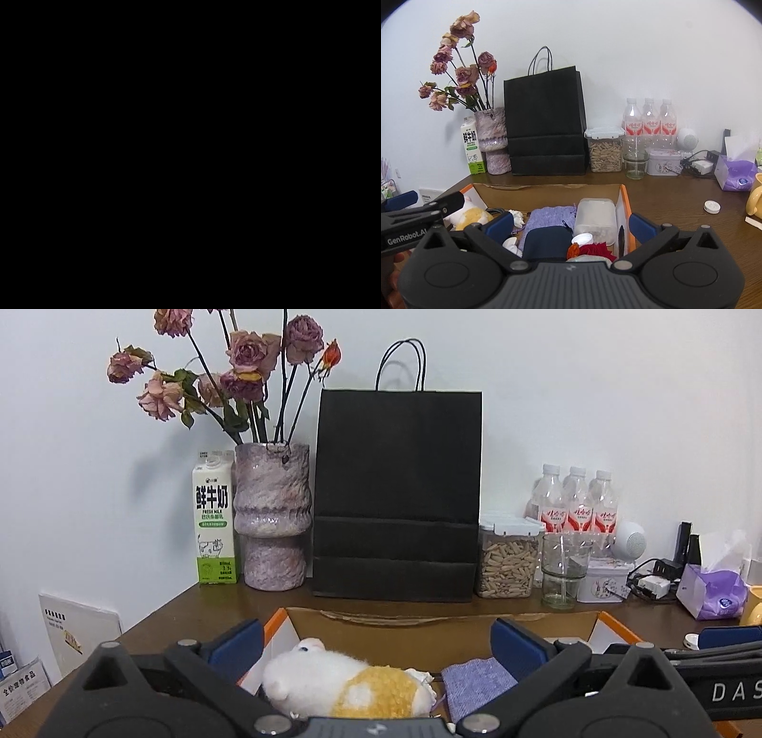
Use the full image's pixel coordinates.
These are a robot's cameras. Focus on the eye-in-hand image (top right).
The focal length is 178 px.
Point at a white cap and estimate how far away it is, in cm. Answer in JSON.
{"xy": [582, 238], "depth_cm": 22.7}
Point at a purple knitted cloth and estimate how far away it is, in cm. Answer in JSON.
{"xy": [548, 216], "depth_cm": 30.5}
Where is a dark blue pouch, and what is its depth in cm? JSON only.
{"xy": [546, 240], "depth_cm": 23.3}
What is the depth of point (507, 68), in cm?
56.7
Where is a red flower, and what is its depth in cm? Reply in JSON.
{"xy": [595, 251], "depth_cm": 20.6}
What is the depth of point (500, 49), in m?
0.539
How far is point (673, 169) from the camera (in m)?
0.461
